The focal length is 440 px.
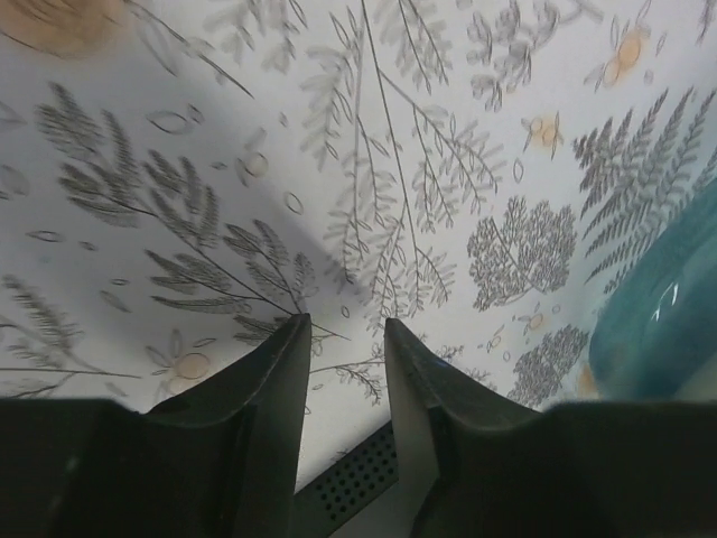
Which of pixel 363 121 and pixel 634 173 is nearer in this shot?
pixel 363 121

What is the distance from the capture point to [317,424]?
18.2 centimetres

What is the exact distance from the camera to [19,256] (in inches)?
4.20

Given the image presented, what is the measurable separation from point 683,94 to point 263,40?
0.186 metres

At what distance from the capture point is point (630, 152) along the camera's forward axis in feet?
0.620

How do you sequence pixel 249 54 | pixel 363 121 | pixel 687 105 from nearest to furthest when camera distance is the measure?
pixel 249 54 → pixel 363 121 → pixel 687 105

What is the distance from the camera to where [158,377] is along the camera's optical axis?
0.456ft

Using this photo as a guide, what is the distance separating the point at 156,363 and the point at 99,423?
113 millimetres

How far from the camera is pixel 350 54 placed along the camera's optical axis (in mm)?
117

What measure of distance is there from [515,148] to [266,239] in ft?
0.315

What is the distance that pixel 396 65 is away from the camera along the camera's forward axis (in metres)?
0.124

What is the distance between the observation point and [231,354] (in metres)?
0.147

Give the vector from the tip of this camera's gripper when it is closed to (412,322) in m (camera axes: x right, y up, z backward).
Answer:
(0.027, -0.002, -0.029)

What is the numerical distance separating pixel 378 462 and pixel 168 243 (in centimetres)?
13.1

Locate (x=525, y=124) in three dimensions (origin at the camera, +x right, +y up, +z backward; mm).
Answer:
(63, 53, -155)

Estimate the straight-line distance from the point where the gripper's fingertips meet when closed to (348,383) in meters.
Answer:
0.040

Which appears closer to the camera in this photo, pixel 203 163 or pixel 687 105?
pixel 203 163

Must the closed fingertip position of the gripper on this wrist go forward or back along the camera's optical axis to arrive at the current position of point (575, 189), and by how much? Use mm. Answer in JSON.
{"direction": "forward", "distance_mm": 35}

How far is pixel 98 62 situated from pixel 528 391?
24.7 centimetres

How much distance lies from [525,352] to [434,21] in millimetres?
167

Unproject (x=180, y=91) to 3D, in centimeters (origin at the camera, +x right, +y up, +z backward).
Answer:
(-4.0, 4.3, -10.3)

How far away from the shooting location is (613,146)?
0.182 m

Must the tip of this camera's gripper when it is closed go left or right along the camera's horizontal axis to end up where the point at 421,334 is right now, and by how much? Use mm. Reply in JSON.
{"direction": "right", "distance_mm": 32}

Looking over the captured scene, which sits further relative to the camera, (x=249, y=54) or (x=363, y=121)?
(x=363, y=121)

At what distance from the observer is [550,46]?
0.477 feet

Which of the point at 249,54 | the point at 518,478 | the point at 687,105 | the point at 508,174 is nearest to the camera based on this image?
the point at 518,478

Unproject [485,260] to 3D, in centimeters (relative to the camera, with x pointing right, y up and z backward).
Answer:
(5.6, 0.5, -18.0)
